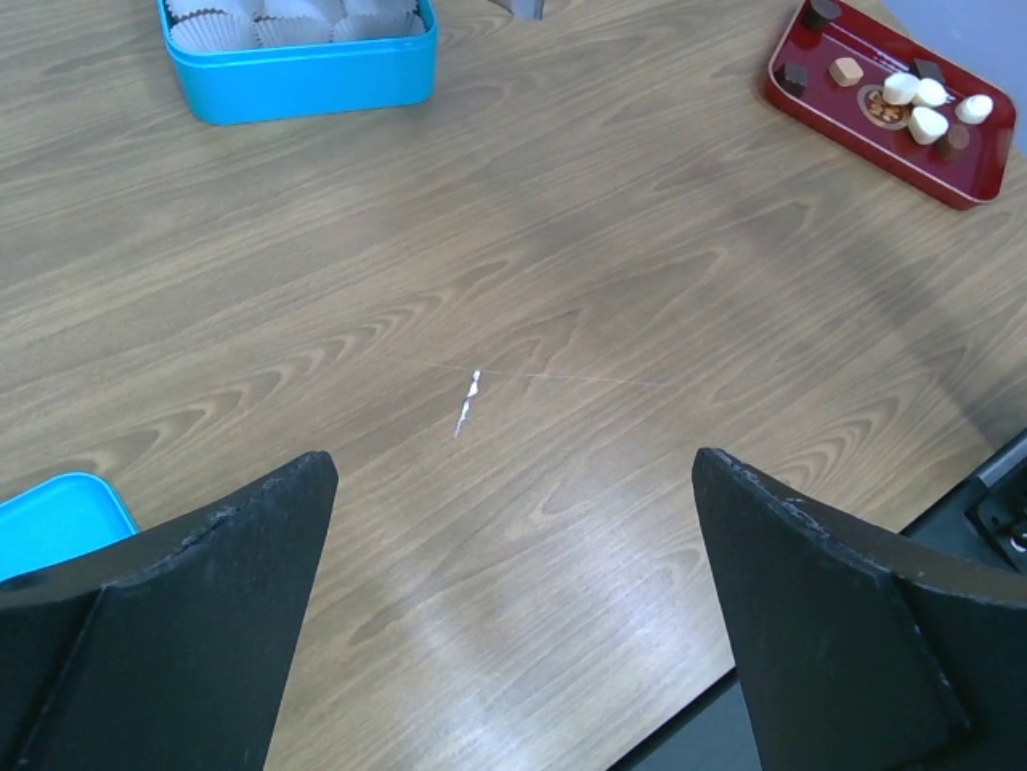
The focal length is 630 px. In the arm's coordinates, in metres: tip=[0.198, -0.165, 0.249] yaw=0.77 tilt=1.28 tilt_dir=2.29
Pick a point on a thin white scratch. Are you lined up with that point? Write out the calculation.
Thin white scratch: pixel (472, 392)
Spot straight below the gripper: (443, 575)
Gap right in the image: about 0.015 m
Gap up in the image: about 0.119 m
Image right, in the arm's axes = (cos(yaw), sin(yaw)) = (cos(0.77), sin(0.77)) = (0.718, 0.696)
Image up, in the arm's axes = (-sin(yaw), cos(yaw)) = (-0.696, 0.718)
Move = gap right * image right + gap up * image up = 0.015 * (0.718, 0.696) + 0.119 * (-0.696, 0.718) = (-0.072, 0.096) m
Goal = tip + move = (0.198, -0.165) + (-0.072, 0.096) = (0.126, -0.069) m
Distance to move = sqrt((-0.072)^2 + 0.096^2) = 0.120 m
Lined up (within 0.02 m)? 0.120 >= 0.02, so no
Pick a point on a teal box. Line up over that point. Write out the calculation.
Teal box: pixel (262, 84)
Spot straight below the gripper: (443, 575)
Gap right in the image: about -0.144 m
Gap up in the image: about 0.327 m
Image right, in the arm's axes = (cos(yaw), sin(yaw)) = (cos(0.77), sin(0.77)) = (0.718, 0.696)
Image up, in the arm's axes = (-sin(yaw), cos(yaw)) = (-0.696, 0.718)
Move = gap right * image right + gap up * image up = -0.144 * (0.718, 0.696) + 0.327 * (-0.696, 0.718) = (-0.331, 0.135) m
Goal = tip + move = (0.198, -0.165) + (-0.331, 0.135) = (-0.133, -0.030) m
Distance to move = sqrt((-0.331)^2 + 0.135^2) = 0.357 m
Already lined up (within 0.02 m)? 0.357 >= 0.02, so no
